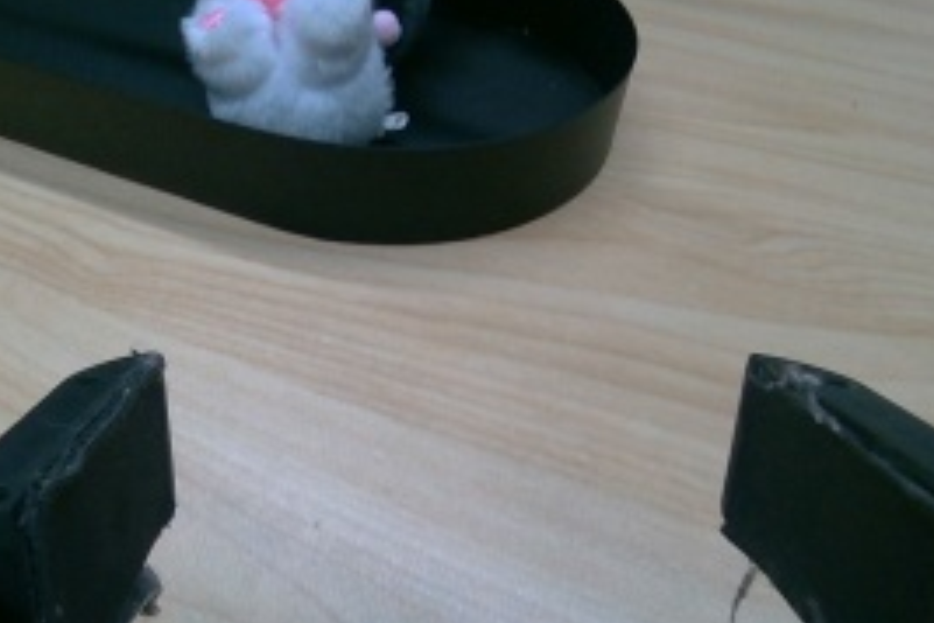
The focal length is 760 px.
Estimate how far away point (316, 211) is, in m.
0.202
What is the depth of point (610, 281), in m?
0.200
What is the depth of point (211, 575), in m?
0.140
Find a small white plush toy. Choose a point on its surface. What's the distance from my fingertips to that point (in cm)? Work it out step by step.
Where the fingertips would meet: at (447, 415), depth ≈ 11.2 cm
Small white plush toy: at (288, 36), depth ≈ 19.2 cm
Ahead = object depth − fingertip depth = 19.2 − 11.2 = 8.0 cm
Right of the fingertips ≈ -3.4 cm
Down from the fingertips ≈ -9.1 cm
Distance = √(ahead² + right² + down²) = √(8.0² + (-3.4)² + (-9.1)²) = 12.6 cm
